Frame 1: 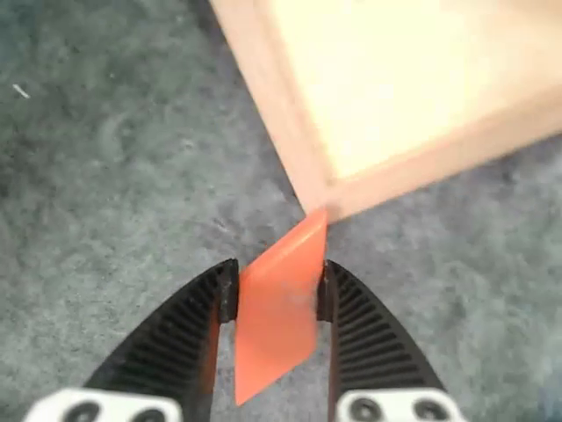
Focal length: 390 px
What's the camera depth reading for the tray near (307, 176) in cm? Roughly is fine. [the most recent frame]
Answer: It's roughly 12 cm from the lens.
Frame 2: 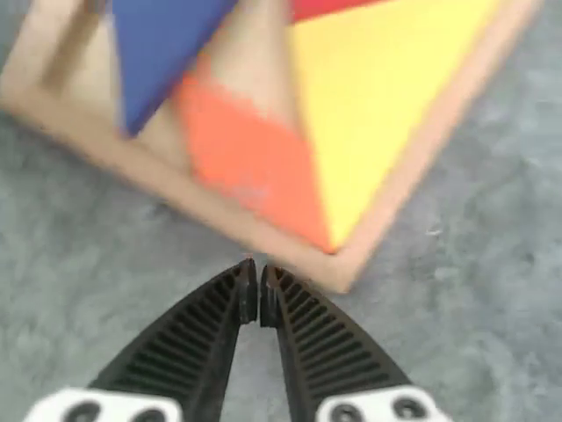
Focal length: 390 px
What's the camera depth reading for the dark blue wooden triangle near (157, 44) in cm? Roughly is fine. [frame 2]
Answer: Estimated at 11 cm.
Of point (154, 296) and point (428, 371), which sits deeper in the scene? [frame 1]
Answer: The more distant is point (154, 296).
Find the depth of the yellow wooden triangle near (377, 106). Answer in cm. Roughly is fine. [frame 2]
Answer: Roughly 12 cm.
